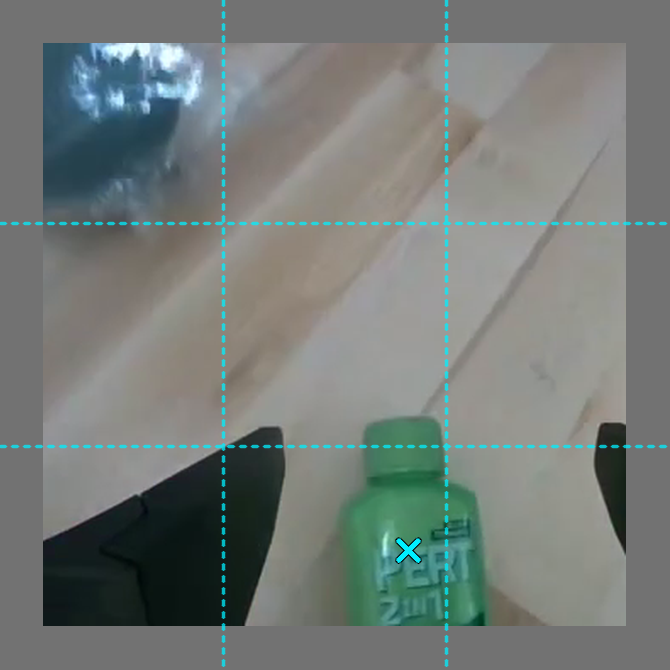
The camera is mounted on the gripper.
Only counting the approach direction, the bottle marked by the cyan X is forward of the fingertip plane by 2.0 cm.
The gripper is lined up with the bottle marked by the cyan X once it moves 0.7 cm to the left and 4.1 cm down.
